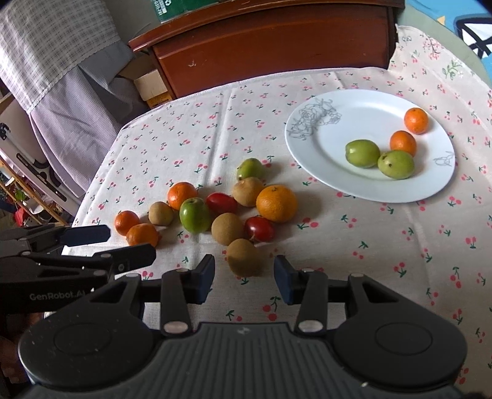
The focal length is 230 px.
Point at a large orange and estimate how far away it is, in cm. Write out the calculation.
Position in the image: (183, 190)
Endpoints: (168, 203), (192, 185)
Apparent size = sqrt((192 - 168)^2 + (203 - 185)^2) = 30 px
Physical size: about 3.1 cm
Distance from the camera = focal length * physical size / apparent size = 230 * 3.1 / 30 = 23.8 cm
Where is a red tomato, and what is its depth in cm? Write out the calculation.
Position in the image: (258, 229)
Endpoints: (244, 228), (273, 228)
Apparent size = 273 - 244 = 29 px
Physical size: about 2.3 cm
Distance from the camera = focal length * physical size / apparent size = 230 * 2.3 / 29 = 18.2 cm
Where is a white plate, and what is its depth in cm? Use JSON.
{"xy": [332, 119], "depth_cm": 25.6}
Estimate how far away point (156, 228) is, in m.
0.231
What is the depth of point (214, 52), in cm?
33.4
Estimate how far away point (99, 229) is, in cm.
18.5
